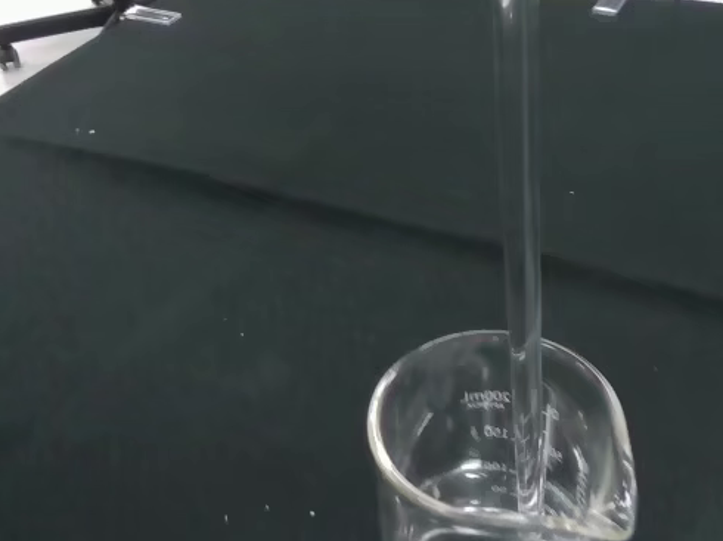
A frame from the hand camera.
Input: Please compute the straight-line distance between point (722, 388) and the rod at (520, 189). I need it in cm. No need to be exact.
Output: around 16 cm
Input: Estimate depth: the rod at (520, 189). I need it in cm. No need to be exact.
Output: around 47 cm
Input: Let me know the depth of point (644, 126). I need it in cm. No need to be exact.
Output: around 52 cm
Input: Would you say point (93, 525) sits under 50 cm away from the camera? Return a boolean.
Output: true
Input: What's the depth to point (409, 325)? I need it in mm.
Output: around 401 mm
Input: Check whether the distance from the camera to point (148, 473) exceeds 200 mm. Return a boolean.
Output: true
